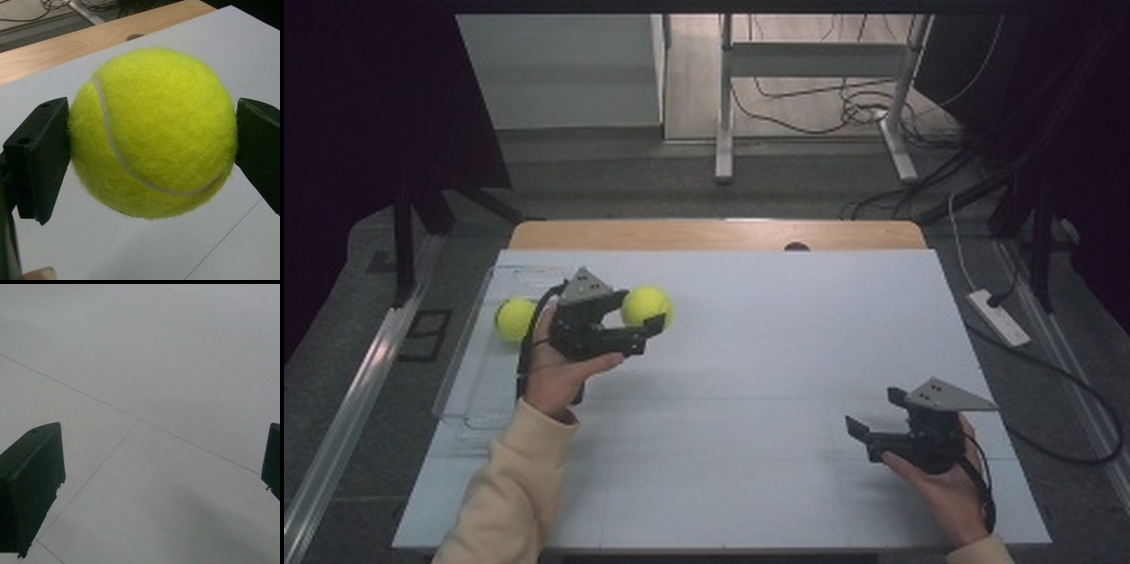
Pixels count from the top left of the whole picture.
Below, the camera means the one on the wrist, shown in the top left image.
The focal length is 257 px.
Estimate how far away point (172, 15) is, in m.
0.540
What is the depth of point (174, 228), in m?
0.225
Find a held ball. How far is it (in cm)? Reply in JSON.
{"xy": [154, 132], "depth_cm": 8.8}
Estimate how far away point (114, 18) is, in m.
1.814
